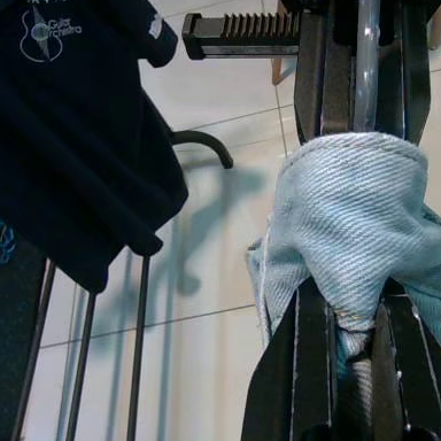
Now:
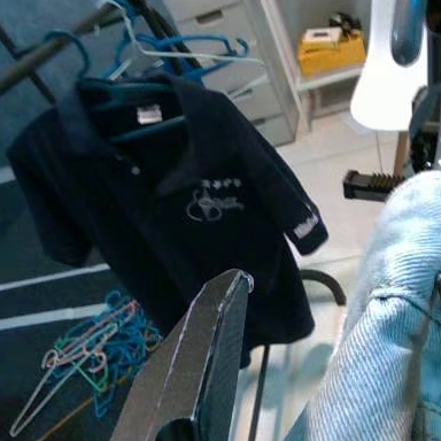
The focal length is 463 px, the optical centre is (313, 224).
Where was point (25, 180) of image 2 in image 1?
out of view
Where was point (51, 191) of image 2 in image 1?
out of view
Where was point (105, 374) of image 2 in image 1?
out of view
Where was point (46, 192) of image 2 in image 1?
out of view
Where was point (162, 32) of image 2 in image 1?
out of view
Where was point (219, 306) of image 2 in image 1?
on the gripper
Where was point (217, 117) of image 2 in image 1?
out of view
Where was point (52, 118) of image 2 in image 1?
out of view
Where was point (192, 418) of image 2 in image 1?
on the gripper
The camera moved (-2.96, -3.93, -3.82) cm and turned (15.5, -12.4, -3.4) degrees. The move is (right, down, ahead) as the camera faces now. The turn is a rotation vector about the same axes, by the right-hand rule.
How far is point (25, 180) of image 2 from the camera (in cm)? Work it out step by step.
Match in image 1: out of view, so can't triangulate
Estimated depth ≈ 62.3 cm
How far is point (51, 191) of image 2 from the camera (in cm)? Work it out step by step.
Match in image 1: out of view, so can't triangulate
Estimated depth ≈ 64.2 cm
